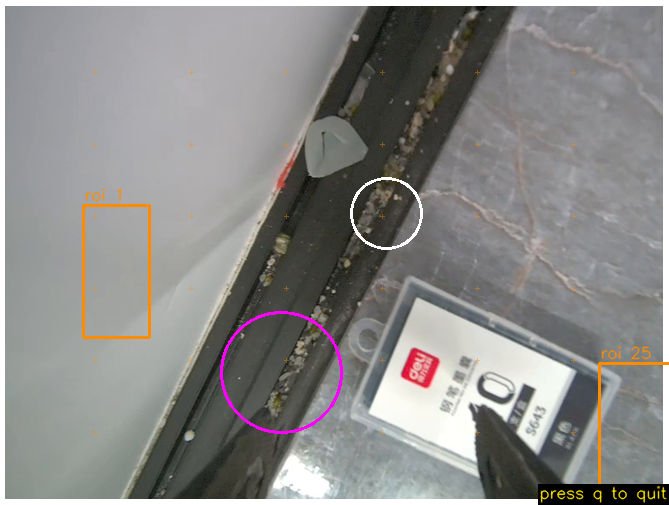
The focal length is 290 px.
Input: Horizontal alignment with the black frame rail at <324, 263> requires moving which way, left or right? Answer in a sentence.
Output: The lateral correction needed for the black frame rail at <324, 263> is to the left.
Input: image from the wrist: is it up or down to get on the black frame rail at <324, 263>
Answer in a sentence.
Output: Per the wrist feed, pointing the jaws at the black frame rail at <324, 263> needs a move up.
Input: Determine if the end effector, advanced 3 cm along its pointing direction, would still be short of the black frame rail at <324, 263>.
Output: Yes.
